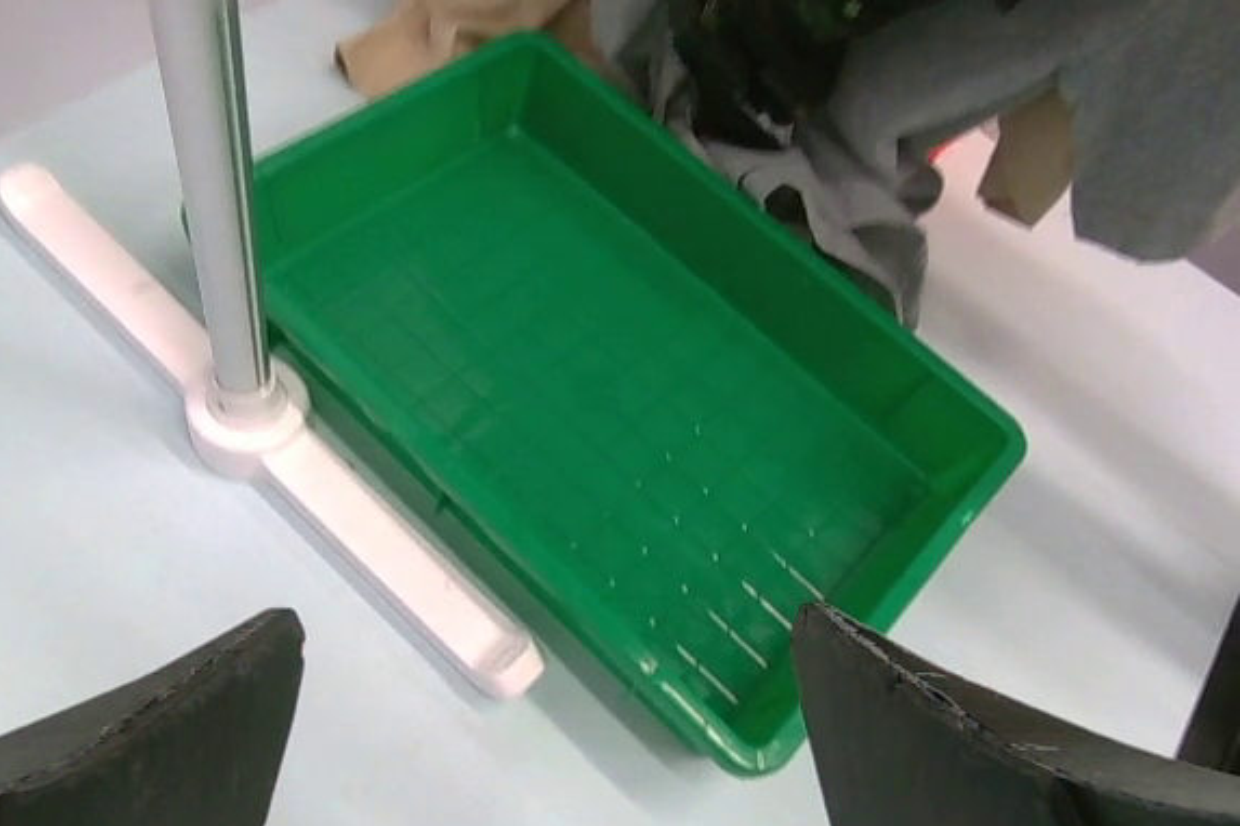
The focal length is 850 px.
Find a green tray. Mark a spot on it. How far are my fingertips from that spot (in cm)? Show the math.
Where the fingertips would meet: pixel (549, 606), depth ≈ 14.9 cm
Green tray: pixel (684, 431), depth ≈ 46.5 cm
Ahead = object depth - fingertip depth = 46.5 - 14.9 = 31.6 cm
Right of the fingertips ≈ 7.0 cm
Down from the fingertips ≈ -5.8 cm
Total distance = √(ahead² + right² + down²) = √(31.6² + 7.0² + (-5.8)²) = 32.9 cm
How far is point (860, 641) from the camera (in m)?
0.119
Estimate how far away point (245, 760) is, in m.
0.121
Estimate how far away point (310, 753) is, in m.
0.357
